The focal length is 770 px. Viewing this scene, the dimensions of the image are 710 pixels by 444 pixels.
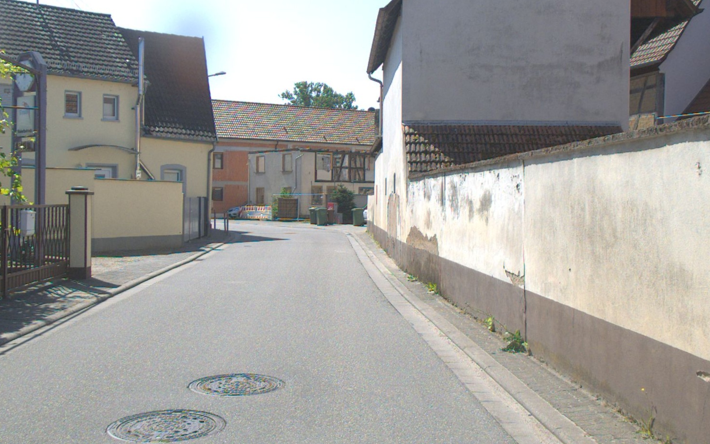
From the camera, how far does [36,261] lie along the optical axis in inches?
617

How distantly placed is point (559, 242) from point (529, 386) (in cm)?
125

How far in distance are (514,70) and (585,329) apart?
1175 centimetres

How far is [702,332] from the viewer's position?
4.55 m

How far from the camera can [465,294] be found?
36.0 ft

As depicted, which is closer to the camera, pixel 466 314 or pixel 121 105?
pixel 466 314

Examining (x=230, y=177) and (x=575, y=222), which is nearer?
(x=575, y=222)

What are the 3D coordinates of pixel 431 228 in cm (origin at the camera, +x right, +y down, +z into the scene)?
(134, 10, 1358)

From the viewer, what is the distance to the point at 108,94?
29656 mm

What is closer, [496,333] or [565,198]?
[565,198]

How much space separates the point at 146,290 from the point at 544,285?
878 centimetres

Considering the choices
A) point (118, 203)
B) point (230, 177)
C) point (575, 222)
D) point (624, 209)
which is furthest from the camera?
point (230, 177)

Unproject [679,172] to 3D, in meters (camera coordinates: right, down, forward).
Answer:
(1.98, -0.29, 4.79)

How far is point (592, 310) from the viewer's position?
6.25 meters

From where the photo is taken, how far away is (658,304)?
5.08 m

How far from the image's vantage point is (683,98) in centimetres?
2851

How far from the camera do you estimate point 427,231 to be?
555 inches

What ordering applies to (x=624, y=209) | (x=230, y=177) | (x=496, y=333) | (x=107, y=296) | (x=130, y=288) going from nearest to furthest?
1. (x=624, y=209)
2. (x=496, y=333)
3. (x=107, y=296)
4. (x=130, y=288)
5. (x=230, y=177)

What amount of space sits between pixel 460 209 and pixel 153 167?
2213cm

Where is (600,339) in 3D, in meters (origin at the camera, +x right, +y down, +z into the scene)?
(1.89, 0.86, 6.06)

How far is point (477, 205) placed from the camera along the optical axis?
399 inches

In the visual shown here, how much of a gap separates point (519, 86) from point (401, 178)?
3.29 meters

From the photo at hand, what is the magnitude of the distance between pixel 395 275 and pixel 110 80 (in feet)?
58.4
